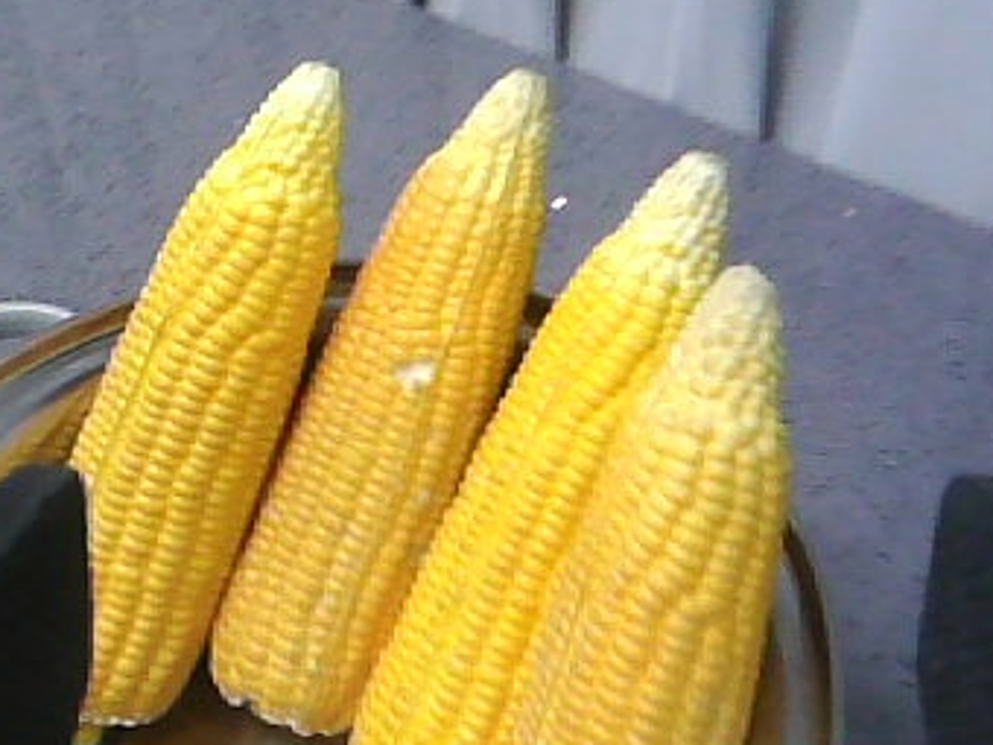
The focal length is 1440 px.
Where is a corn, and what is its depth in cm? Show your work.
Pixel: (422, 349)
Endpoints: (257, 714), (542, 80)
Span in the image = sqrt((542 - 257)**2 + (714 - 80)**2) = 695 px
Real span ~ 17.9 cm
Distance = focal length * real span / span in the image = 1440 * 17.9 / 695 = 37.1 cm
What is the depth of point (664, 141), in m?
0.702
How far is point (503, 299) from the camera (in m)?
0.373
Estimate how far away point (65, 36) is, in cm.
75.7
